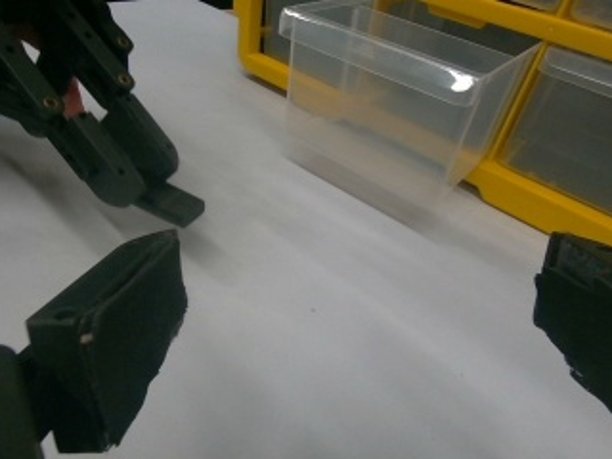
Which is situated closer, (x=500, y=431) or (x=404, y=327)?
(x=500, y=431)

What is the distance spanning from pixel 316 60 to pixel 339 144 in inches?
2.05

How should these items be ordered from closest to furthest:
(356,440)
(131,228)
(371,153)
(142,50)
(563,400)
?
1. (356,440)
2. (563,400)
3. (131,228)
4. (371,153)
5. (142,50)

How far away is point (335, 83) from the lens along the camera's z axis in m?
0.236

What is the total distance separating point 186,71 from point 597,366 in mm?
410

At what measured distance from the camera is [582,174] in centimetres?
25.5

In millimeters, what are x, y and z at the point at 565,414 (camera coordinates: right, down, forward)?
(111, 79, 173)

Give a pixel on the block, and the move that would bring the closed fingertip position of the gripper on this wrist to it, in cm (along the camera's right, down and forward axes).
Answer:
(169, 203), offset (-7.2, -1.8, 7.4)

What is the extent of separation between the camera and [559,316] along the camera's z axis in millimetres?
82

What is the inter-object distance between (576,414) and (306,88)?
215 millimetres

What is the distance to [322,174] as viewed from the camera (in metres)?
0.289

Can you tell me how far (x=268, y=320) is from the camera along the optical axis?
0.632 feet

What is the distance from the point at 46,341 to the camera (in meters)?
0.060

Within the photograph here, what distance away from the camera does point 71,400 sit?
62 mm

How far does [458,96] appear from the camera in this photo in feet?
0.616

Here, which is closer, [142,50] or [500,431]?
[500,431]

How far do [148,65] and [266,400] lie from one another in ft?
1.161

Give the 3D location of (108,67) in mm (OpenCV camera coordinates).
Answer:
(-90, -74, 191)

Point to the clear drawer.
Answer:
(391, 87)
